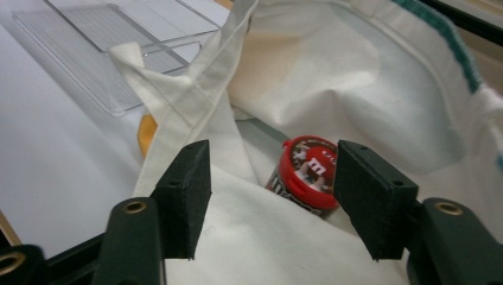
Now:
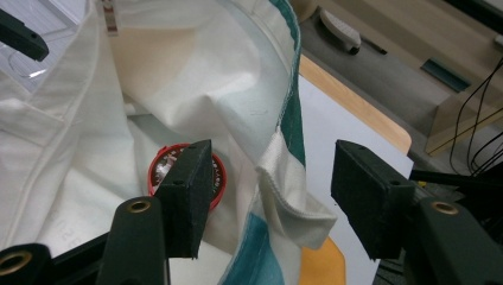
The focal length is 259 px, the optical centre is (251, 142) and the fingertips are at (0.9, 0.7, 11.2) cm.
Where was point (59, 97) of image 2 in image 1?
[214, 80]
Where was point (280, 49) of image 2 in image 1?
[409, 43]
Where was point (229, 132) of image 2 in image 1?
[351, 124]
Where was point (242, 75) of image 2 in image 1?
[358, 74]
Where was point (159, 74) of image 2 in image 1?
[265, 77]
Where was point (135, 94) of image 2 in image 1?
[238, 98]
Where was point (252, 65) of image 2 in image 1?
[369, 64]
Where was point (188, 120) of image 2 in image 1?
[299, 118]
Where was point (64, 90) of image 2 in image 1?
[219, 73]
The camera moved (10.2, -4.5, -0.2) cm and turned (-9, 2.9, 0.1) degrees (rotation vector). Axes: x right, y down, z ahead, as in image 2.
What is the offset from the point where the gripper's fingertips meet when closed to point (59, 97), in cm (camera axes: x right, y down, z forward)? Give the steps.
Same point in image 1: (214, 80)
Lens distortion: small
Without the rotation = (214, 80) rotated by (9, -2.9, -0.1) degrees = (198, 34)
Parallax in x = 198 - 59 = 139 px
Pixels from centre = 198 - 251 = -53 px
Depth = (focal length * move right - pixels from centre * move ahead) / parallax = (259 * 10.2 - (-53) * (-0.2)) / 139 = (2641.8 - 10.6) / 139 = 2631.2 / 139 = 18.9 cm
Right of the camera = (x - centre x) * depth / focal length = (59 - 251) * 18.9 / 259 = -14.0 cm
Down from the camera = (y - centre y) * depth / focal length = (97 - 142) * 18.9 / 259 = -3.3 cm
From the fingertips = (right, down, depth) - fingertips = (-14.0, -3.3, 18.9) - (0.9, 0.7, 11.2) = (-14.9, -4.0, 7.7) cm
Would the fingertips close on that exact spot? no
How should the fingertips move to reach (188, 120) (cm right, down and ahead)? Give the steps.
Same point in image 1: (299, 118)
Lens distortion: small
Without the rotation = (299, 118) rotated by (9, -2.9, -0.1) degrees = (287, 76)
Parallax in x = 287 - 188 = 99 px
Pixels from centre = 287 - 251 = 36 px
Depth = (focal length * move right - pixels from centre * move ahead) / parallax = (259 * 10.2 - 36 * (-0.2)) / 99 = (2641.8 - (-7.2)) / 99 = 2649 / 99 = 26.8 cm
Right of the camera = (x - centre x) * depth / focal length = (188 - 251) * 26.8 / 259 = -6.5 cm
Down from the camera = (y - centre y) * depth / focal length = (120 - 142) * 26.8 / 259 = -2.3 cm
From the fingertips = (right, down, depth) - fingertips = (-6.5, -2.3, 26.8) - (0.9, 0.7, 11.2) = (-7.4, -3.0, 15.6) cm
Would the fingertips close on that exact spot? no
